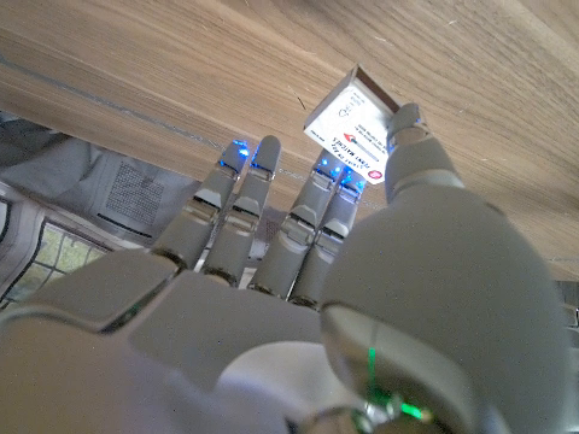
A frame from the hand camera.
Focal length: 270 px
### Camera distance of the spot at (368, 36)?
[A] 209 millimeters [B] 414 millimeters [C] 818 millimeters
A

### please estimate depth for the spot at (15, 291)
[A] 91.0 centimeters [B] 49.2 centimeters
B

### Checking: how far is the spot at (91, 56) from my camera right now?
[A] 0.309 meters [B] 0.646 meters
A

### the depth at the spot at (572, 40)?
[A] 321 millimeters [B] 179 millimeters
B

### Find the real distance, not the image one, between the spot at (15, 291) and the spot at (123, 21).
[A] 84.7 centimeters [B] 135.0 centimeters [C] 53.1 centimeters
C

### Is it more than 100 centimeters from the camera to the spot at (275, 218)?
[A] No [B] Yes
A

